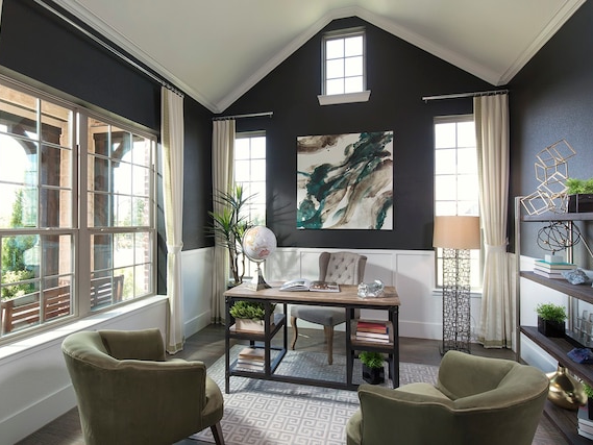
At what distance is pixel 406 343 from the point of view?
3.85 metres

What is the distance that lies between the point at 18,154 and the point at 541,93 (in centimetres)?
449

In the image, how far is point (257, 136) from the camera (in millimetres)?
4681

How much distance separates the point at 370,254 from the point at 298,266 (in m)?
0.98

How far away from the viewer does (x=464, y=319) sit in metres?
3.82

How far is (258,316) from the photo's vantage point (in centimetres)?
267

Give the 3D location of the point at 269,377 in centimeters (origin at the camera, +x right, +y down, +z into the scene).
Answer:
(-22, 128, 262)

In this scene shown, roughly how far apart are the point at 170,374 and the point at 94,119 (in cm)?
246

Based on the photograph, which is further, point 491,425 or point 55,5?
point 55,5

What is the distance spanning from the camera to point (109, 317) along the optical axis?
9.26 feet

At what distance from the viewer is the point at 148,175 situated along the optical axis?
11.9ft

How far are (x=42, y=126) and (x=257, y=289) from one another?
215 centimetres

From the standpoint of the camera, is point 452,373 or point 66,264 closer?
point 452,373

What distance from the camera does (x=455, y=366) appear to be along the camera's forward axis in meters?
1.90

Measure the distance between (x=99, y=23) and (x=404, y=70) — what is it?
134 inches

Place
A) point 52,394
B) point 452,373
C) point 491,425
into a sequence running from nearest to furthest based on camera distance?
point 491,425, point 452,373, point 52,394

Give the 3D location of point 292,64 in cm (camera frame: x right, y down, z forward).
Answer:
(-6, -222, 446)

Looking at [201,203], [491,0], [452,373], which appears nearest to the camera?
[452,373]

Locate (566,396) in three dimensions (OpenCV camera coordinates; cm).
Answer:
(191, 123, 230)

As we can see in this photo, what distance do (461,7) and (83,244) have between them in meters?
4.24

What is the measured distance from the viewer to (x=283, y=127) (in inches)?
177

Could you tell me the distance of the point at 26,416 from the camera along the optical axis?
2.12 m

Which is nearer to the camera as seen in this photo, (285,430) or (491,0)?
(285,430)
